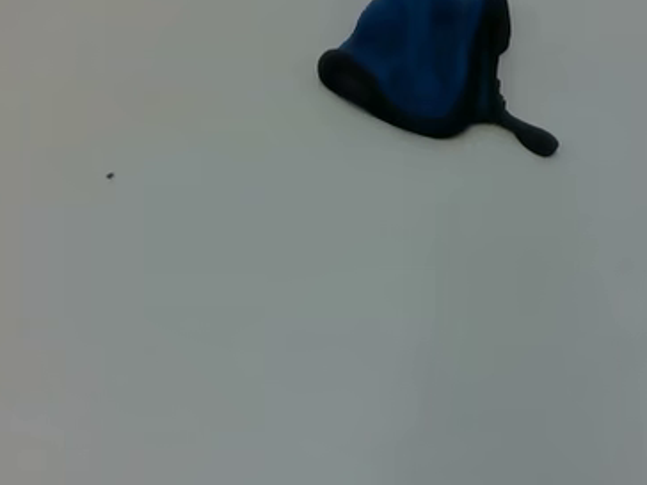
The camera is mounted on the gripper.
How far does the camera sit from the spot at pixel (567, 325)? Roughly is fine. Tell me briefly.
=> Approximately 0.54 metres.
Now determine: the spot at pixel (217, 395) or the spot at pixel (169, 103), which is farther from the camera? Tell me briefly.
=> Probably the spot at pixel (169, 103).
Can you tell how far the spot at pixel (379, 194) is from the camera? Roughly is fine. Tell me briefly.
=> Maybe 0.59 metres.
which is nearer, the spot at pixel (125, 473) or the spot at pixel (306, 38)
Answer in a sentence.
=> The spot at pixel (125, 473) sits closer.
